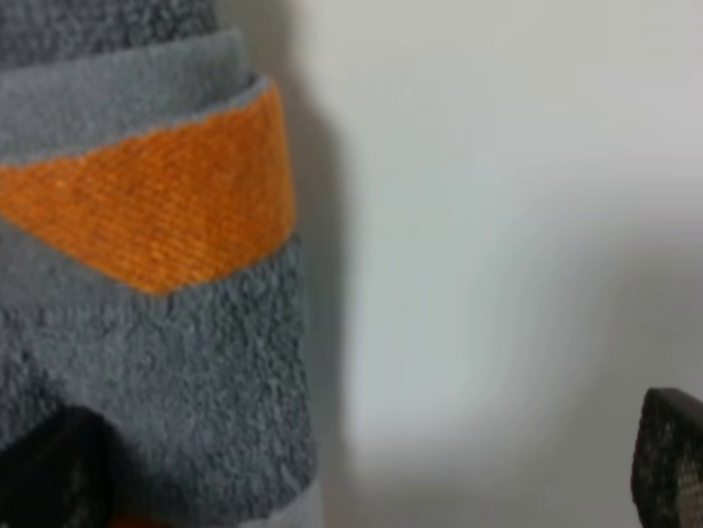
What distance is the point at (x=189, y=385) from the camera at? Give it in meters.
0.109 meters

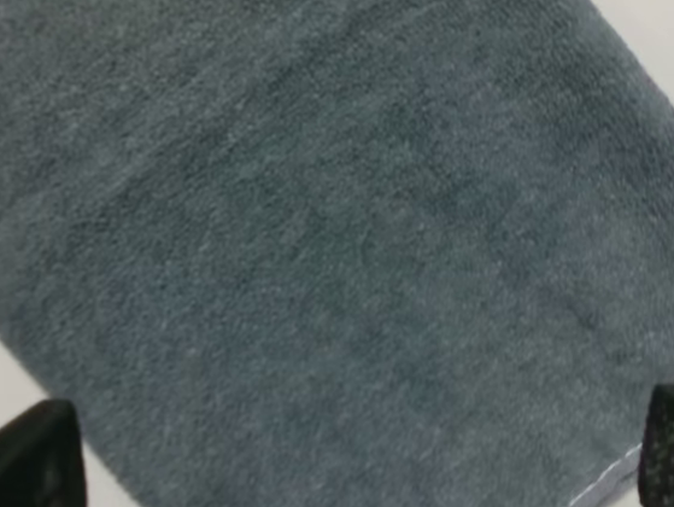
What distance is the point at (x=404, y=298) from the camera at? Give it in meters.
0.185 meters

